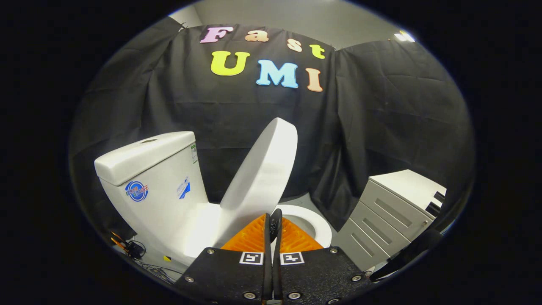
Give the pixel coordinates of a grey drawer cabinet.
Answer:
(394, 216)

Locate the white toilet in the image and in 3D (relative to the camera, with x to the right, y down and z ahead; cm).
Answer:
(169, 199), at (-22.9, 10.3, 22.6)

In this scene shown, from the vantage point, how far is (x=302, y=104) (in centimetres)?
108.4

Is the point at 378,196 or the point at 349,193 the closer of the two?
the point at 378,196

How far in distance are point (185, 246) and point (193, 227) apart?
8.3 centimetres

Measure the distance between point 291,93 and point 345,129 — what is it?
569 millimetres

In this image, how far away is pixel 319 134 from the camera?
1198 millimetres

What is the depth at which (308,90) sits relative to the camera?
3.524 ft

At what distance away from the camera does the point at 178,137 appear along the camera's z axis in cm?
28.0

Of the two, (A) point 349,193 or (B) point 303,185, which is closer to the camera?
(A) point 349,193

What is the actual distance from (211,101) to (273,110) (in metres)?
0.48

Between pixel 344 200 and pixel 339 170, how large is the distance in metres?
0.32

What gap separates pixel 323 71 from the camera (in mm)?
1088

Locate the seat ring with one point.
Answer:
(315,222)

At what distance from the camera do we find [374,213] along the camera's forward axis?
37.1cm

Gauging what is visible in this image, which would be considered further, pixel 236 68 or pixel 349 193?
pixel 349 193

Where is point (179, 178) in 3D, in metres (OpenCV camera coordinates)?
(-0.235, 0.057, 0.281)

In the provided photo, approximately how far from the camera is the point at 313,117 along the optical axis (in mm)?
1134

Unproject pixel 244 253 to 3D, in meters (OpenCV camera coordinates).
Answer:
(-0.020, 0.071, 0.067)

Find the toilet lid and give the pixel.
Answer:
[262, 169]

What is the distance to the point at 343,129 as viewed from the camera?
3.433 ft
